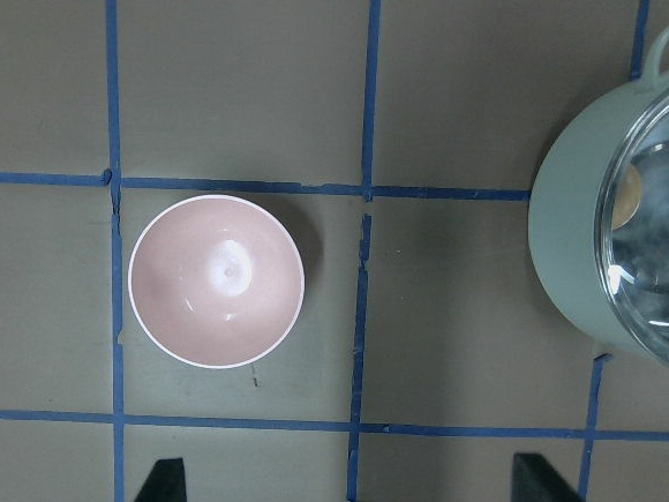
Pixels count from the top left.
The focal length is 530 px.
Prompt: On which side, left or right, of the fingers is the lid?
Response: Right

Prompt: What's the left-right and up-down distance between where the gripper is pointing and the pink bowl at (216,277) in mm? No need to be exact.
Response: Left by 97 millimetres / up by 19 millimetres

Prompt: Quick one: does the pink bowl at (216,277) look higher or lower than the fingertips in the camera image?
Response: Higher

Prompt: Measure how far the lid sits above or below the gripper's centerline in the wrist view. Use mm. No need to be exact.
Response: Up by 74 millimetres

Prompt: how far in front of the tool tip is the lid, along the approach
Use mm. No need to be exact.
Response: 316 millimetres

